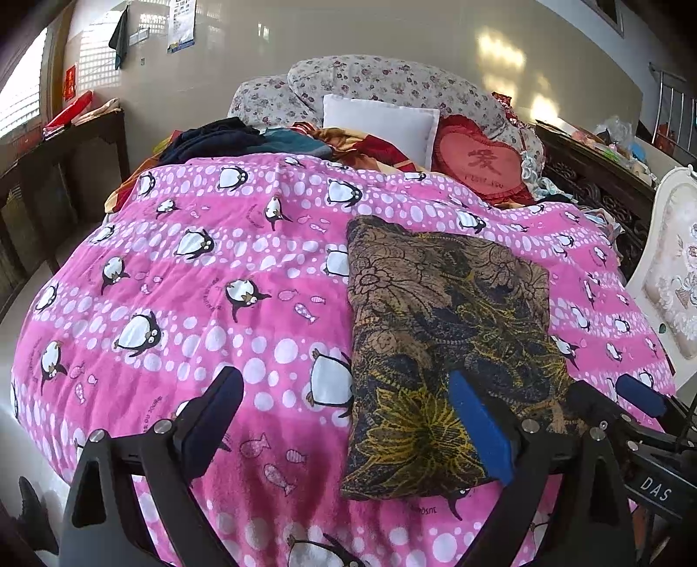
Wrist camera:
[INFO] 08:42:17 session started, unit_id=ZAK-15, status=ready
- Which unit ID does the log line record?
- The log line records the unit ID ZAK-15.
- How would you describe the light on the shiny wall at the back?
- Bright reflections, some warm yellow
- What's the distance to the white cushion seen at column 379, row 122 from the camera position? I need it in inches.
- Around 29 inches
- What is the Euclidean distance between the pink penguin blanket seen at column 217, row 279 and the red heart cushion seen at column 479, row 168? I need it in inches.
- Around 34 inches
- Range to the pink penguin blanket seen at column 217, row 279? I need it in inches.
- Around 10 inches
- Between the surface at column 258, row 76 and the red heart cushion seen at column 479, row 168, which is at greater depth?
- The surface at column 258, row 76
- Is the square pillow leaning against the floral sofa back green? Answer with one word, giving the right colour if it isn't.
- White
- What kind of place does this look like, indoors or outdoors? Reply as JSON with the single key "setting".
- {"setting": "indoors"}
